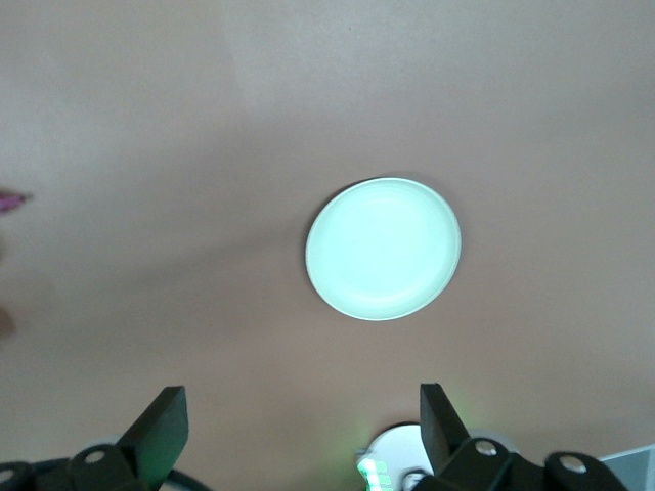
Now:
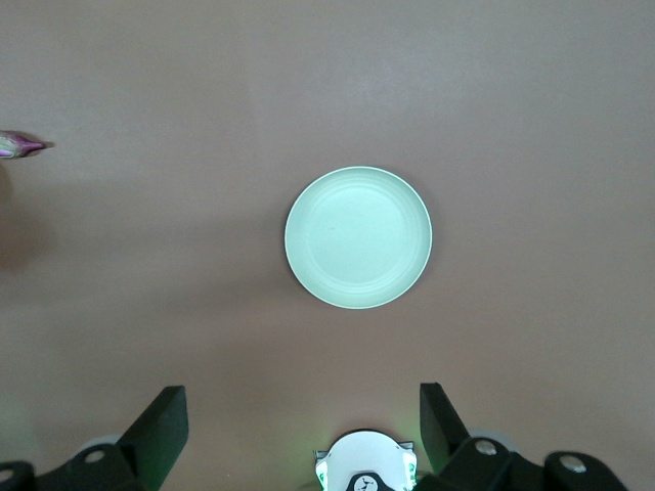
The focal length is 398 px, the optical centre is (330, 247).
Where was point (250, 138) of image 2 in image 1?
[255, 161]
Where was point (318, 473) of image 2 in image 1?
[360, 468]
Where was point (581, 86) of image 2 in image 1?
[610, 62]
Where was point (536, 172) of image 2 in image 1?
[562, 160]
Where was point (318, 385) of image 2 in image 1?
[353, 392]
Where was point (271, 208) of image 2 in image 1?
[287, 231]
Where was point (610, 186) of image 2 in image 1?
[637, 165]
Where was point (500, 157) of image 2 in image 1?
[525, 148]
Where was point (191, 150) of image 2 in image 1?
[191, 182]
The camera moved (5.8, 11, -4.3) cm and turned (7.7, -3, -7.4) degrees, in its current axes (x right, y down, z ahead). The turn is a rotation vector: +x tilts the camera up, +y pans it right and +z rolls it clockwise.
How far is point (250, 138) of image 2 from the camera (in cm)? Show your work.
Same point in image 1: (255, 161)
Lens distortion: small
Without the rotation = (255, 161) rotated by (-7.7, 3, 7.4) degrees = (286, 209)
Disparity in y = 209 − 138 = 71 px
Pixels from centre = 209 − 247 = -38 px
Depth = (focal length × move down − pixels from centre × move ahead) ÷ disparity = (398 × 11 − (-38) × (-4.3)) ÷ 71 = (4378 − 163.4) ÷ 71 = 4214.6 ÷ 71 = 59.4 cm
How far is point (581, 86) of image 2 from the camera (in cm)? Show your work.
Same point in image 1: (610, 62)
Lens distortion: small
Without the rotation = (610, 62) rotated by (-7.7, 3, 7.4) degrees = (647, 155)
Disparity in y = 155 − 86 = 69 px
Pixels from centre = 155 − 247 = -92 px
Depth = (focal length × move down − pixels from centre × move ahead) ÷ disparity = (398 × 11 − (-92) × (-4.3)) ÷ 69 = (4378 − 395.6) ÷ 69 = 3982.4 ÷ 69 = 57.7 cm
